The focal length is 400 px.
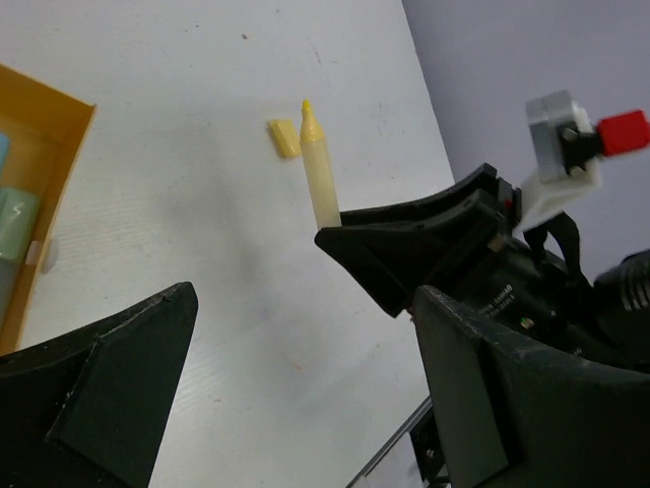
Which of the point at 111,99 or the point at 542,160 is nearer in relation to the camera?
the point at 542,160

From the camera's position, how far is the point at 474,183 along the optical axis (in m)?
0.26

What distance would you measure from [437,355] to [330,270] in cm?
32.9

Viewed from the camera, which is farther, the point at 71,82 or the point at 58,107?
the point at 71,82

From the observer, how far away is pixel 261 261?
1.261ft

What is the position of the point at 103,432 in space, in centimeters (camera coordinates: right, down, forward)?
(-4.8, 4.2, 8.9)

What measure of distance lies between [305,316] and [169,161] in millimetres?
198

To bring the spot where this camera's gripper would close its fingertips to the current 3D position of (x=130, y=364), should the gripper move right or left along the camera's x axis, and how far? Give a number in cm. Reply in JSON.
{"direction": "left", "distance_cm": 4.2}

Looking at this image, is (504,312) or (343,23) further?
(343,23)

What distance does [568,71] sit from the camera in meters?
0.60

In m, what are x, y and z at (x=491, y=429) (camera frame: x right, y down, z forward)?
(0.036, 0.038, 0.082)

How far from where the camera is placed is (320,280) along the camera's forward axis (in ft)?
1.43

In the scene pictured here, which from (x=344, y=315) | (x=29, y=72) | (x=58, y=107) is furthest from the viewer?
(x=344, y=315)

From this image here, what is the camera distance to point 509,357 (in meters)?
0.08

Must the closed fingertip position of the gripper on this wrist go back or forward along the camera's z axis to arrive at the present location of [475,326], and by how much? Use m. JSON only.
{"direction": "back", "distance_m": 0.051}

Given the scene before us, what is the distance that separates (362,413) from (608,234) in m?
0.50

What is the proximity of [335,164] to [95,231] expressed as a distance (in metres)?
0.28

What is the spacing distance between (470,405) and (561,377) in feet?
0.12

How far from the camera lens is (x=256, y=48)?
42.4cm

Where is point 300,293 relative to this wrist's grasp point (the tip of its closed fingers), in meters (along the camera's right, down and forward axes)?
(-0.012, 0.030, 0.263)

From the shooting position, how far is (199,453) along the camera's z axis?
1.024 feet

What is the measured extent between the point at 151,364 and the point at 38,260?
14.8cm

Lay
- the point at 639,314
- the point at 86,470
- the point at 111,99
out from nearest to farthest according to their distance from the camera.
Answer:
the point at 86,470, the point at 639,314, the point at 111,99

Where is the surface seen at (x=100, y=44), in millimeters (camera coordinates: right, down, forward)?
(-170, -159, 308)

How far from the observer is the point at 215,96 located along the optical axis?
1.240 feet

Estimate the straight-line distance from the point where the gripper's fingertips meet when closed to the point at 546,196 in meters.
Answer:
0.15

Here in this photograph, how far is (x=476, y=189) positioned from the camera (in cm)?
23.6
